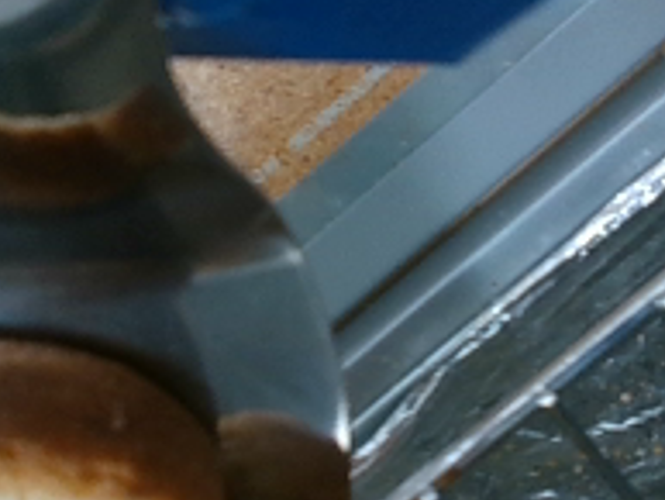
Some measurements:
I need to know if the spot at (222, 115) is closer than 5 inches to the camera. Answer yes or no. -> No
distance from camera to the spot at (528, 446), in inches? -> 7.7 inches
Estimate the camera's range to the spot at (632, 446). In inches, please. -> 7.8 inches
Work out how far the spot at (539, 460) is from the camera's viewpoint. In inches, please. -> 7.7 inches
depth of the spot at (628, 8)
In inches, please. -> 7.0 inches
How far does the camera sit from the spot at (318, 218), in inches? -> 7.2 inches
